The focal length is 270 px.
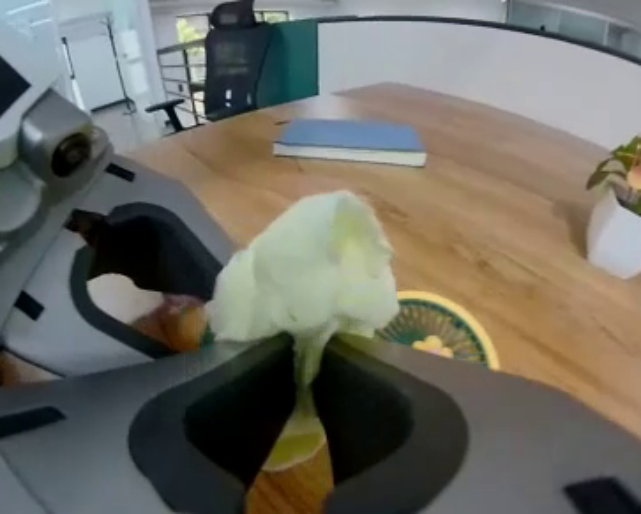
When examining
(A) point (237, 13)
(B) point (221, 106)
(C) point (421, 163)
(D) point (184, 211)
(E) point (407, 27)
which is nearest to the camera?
(D) point (184, 211)

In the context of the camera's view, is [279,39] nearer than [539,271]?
No

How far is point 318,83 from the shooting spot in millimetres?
1055

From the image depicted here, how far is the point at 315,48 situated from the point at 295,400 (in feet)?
4.17

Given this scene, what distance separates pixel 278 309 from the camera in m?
0.10

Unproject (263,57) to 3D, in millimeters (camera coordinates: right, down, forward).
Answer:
(-292, -1034, 1130)

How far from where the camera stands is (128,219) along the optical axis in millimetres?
102

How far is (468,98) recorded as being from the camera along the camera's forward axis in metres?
0.65

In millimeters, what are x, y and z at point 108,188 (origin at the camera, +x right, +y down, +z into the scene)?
(-95, -27, 96)

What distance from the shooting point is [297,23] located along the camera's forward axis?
933 millimetres

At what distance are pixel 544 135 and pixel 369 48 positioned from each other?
2.136 feet

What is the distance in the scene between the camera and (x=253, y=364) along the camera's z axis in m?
0.08

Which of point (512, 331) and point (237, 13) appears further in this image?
point (237, 13)

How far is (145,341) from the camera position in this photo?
0.09 m

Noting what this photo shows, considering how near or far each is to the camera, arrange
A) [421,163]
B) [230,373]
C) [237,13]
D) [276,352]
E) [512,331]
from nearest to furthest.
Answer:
[230,373]
[276,352]
[512,331]
[421,163]
[237,13]

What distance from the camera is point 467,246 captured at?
9.09 inches

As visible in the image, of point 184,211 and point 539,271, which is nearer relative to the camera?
point 184,211

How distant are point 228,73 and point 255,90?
219mm

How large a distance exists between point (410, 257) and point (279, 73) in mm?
1414

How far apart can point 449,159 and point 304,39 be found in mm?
1071

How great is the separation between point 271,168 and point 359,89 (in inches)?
21.56

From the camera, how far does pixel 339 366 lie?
9.2 cm

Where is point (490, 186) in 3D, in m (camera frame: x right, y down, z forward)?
(0.219, -0.082, 0.305)
